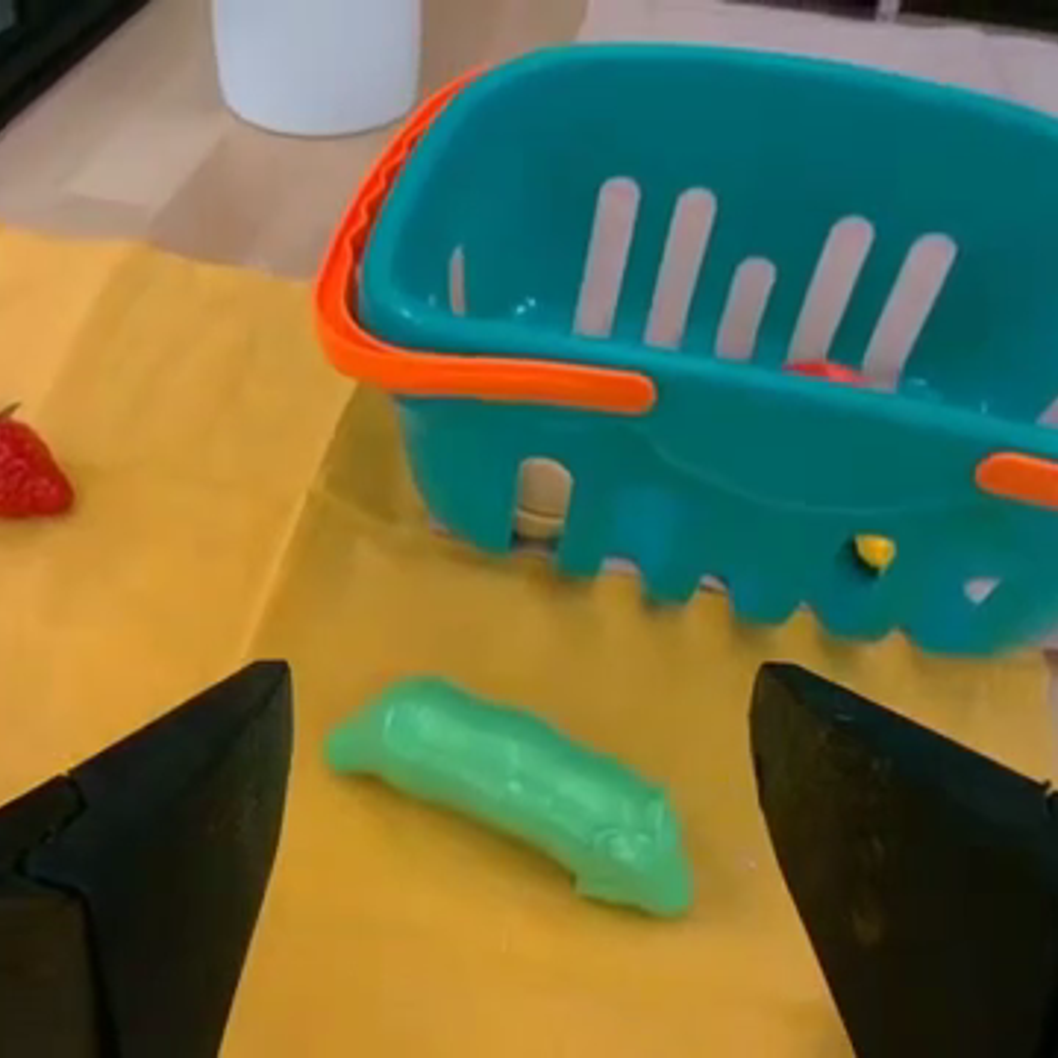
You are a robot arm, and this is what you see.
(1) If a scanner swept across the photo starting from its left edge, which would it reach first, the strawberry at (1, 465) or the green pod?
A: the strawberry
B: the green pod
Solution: A: the strawberry
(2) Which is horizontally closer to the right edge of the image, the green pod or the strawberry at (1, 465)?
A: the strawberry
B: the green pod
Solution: B: the green pod
